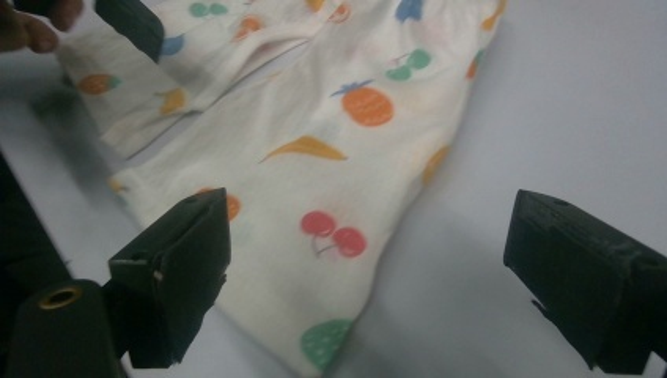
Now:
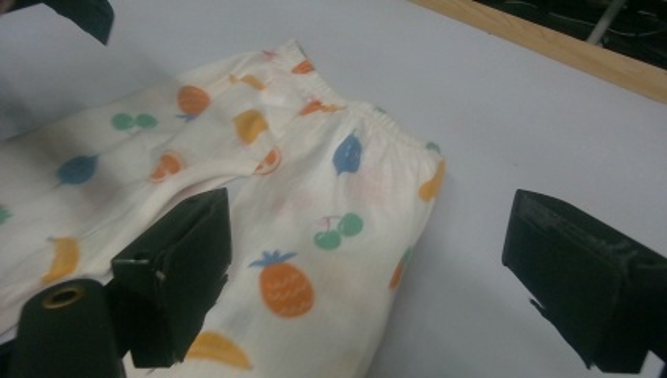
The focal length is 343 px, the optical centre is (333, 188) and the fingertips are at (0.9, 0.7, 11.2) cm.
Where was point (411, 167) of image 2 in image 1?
[471, 11]
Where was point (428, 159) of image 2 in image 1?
[488, 1]
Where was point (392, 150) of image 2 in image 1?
[451, 1]
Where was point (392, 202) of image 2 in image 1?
[455, 42]
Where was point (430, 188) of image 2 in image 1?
[491, 20]
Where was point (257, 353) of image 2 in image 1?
[349, 149]
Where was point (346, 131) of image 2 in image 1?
out of view
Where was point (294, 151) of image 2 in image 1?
[361, 6]
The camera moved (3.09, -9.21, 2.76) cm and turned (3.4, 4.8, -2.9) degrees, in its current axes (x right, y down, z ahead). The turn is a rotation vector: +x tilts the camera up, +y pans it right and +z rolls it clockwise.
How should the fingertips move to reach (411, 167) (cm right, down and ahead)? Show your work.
In image 1: (471, 11)
Lens distortion: small
Corrected for the turn = (471, 11) rotated by (-3.4, -4.8, 2.9) degrees = (443, 47)
Shift in y = 47 − 167 = -120 px
Pixels from centre = 47 − 188 = -141 px
Depth = (focal length × move down − pixels from centre × move ahead) / shift = (343 × (-9.21) − (-141) × 2.76) / (-120) = (-3159.03 − (-389.16)) / (-120) = -2769.87 / (-120) = 23.1 cm
Right of the camera = (x − centre x) × depth / focal length = (411 − 333) × 23.1 / 343 = 5.3 cm
Down from the camera = (y − centre y) × depth / focal length = (167 − 188) × 23.1 / 343 = -1.4 cm
Offset = (right, down, depth) − fingertips = (5.3, -1.4, 23.1) − (0.9, 0.7, 11.2) = (4.4, -2.1, 11.9) cm
Between the fingers? no
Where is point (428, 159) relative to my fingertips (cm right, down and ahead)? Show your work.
In image 1: (488, 1)
Lens distortion: small
Corrected for the turn = (488, 1) rotated by (-3.4, -4.8, 2.9) degrees = (459, 39)
Shift in y = 39 − 159 = -120 px
Pixels from centre = 39 − 188 = -149 px
Depth = (focal length × move down − pixels from centre × move ahead) / shift = (343 × (-9.21) − (-149) × 2.76) / (-120) = (-3159.03 − (-411.24)) / (-120) = -2747.79 / (-120) = 22.9 cm
Right of the camera = (x − centre x) × depth / focal length = (428 − 333) × 22.9 / 343 = 6.3 cm
Down from the camera = (y − centre y) × depth / focal length = (159 − 188) × 22.9 / 343 = -1.9 cm
Offset = (right, down, depth) − fingertips = (6.3, -1.9, 22.9) − (0.9, 0.7, 11.2) = (5.4, -2.6, 11.7) cm
Between the fingers? no
